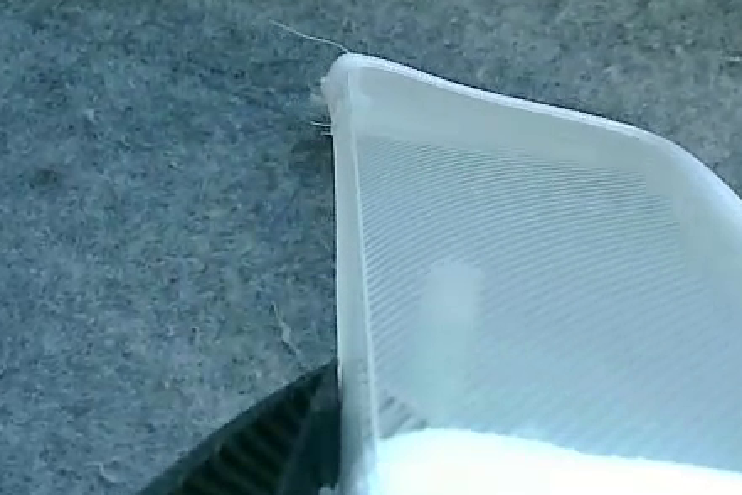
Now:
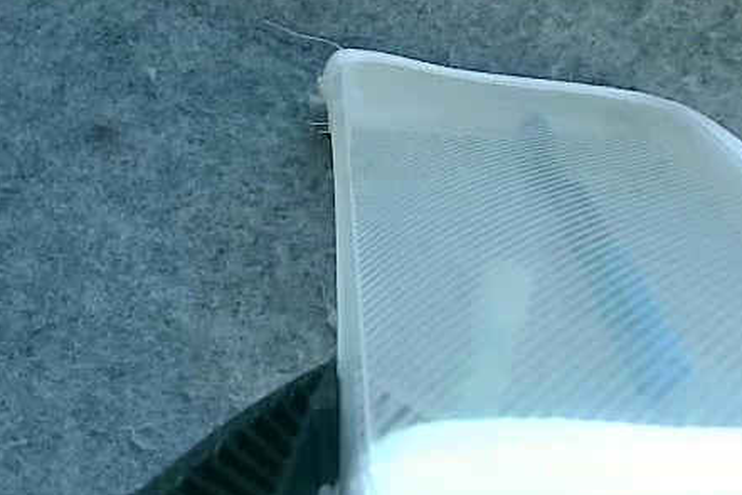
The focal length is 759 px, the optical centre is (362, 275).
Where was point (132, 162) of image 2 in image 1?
[78, 202]
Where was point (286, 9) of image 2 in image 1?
[216, 39]
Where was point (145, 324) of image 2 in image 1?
[104, 359]
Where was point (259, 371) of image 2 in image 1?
[220, 394]
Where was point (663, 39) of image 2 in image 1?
[582, 34]
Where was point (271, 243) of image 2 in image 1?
[221, 268]
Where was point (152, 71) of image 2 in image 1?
[90, 112]
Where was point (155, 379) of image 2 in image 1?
[118, 413]
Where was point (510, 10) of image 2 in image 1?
[433, 21]
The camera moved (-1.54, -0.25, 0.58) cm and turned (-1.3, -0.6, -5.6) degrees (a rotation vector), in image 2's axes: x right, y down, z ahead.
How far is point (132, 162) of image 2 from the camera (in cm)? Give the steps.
Match in image 1: (78, 202)
Lens distortion: small
With the camera's turn undone = (78, 202) rotated by (1.3, 0.6, 5.6) degrees = (96, 158)
Shift in x = 96 - 132 = -36 px
Pixels from centre = 96 - 362 = -266 px
Depth = (focal length * move right - pixels from centre * move ahead) / shift = (759 * (-1.54) - (-266) * 0.58) / (-36) = (-1168.86 - (-154.28)) / (-36) = -1014.58 / (-36) = 28.2 cm
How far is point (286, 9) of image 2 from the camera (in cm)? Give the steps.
Match in image 1: (216, 39)
Lens distortion: small
With the camera's turn undone = (216, 39) rotated by (1.3, 0.6, 5.6) degrees = (248, 8)
Shift in x = 248 - 286 = -38 px
Pixels from centre = 248 - 362 = -114 px
Depth = (focal length * move right - pixels from centre * move ahead) / shift = (759 * (-1.54) - (-114) * 0.58) / (-38) = (-1168.86 - (-66.12)) / (-38) = -1102.74 / (-38) = 29.0 cm
